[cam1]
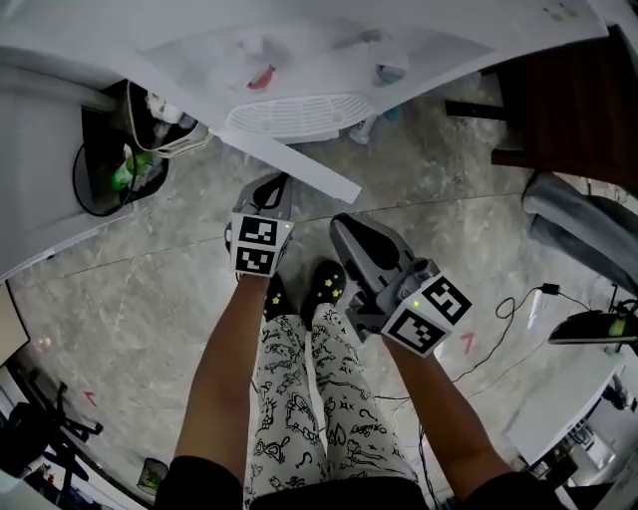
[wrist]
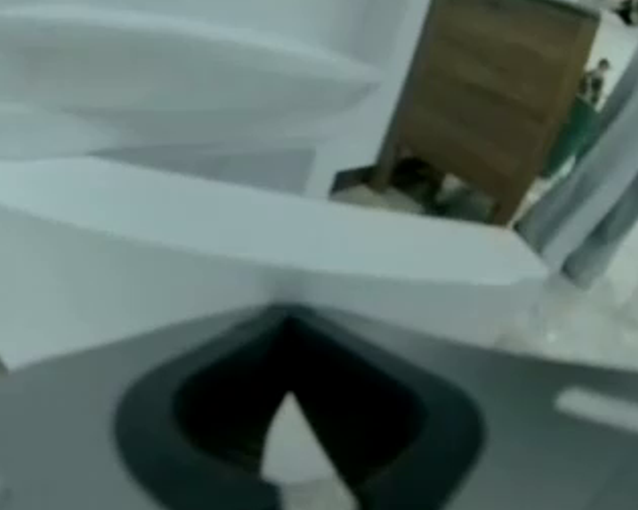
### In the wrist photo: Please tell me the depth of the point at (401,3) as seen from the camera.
17.0 cm

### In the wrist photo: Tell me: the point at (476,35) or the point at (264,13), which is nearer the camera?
the point at (264,13)

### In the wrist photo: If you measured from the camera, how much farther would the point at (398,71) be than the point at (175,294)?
10.5 cm

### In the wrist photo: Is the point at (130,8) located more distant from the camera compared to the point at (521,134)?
no

